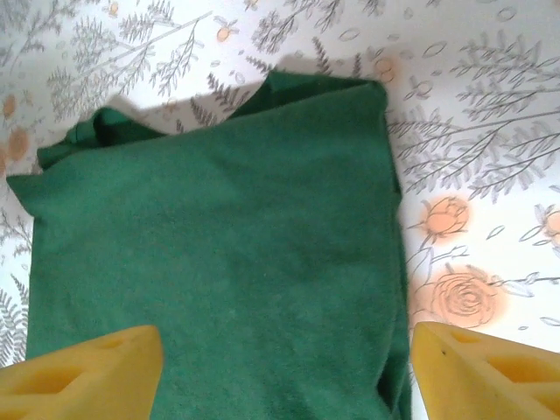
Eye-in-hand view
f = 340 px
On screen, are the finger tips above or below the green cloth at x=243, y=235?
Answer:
below
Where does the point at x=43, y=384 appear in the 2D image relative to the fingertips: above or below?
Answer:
below
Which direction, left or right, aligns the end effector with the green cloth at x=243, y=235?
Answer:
left
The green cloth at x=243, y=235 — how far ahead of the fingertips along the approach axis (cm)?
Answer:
7.7
